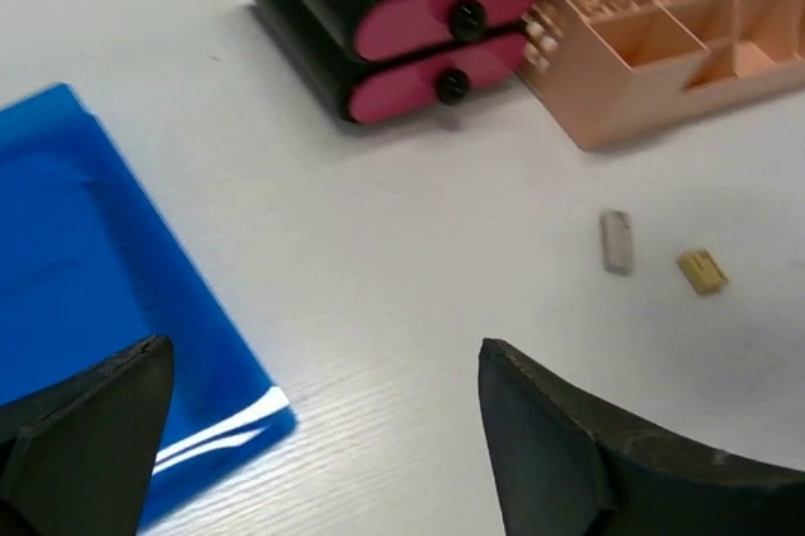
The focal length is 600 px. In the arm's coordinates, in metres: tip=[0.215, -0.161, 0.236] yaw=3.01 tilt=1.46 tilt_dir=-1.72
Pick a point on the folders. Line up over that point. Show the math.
Folders: at (6, 263)
Where the gripper would land: (283, 528)
Offset right in the picture ≈ -0.193 m
Offset up in the picture ≈ 0.156 m
Picture right, in the arm's axes = (cos(yaw), sin(yaw)) = (cos(3.01), sin(3.01)) = (-0.991, 0.131)
Picture up, in the arm's axes = (-sin(yaw), cos(yaw)) = (-0.131, -0.991)
Move = offset right · picture right + offset up · picture up = -0.193 · (-0.991, 0.131) + 0.156 · (-0.131, -0.991) = (0.171, -0.180) m
New position = tip + move = (0.215, -0.161) + (0.171, -0.180) = (0.386, -0.341) m
Distance to move = √(0.171² + (-0.180)²) = 0.248 m
Lined up before the move (within 0.02 m)? 0.248 ≥ 0.02, so no
